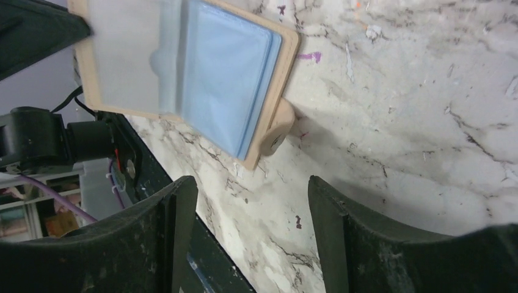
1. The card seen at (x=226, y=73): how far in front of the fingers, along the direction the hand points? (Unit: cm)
7.5
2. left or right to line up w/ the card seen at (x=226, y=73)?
left
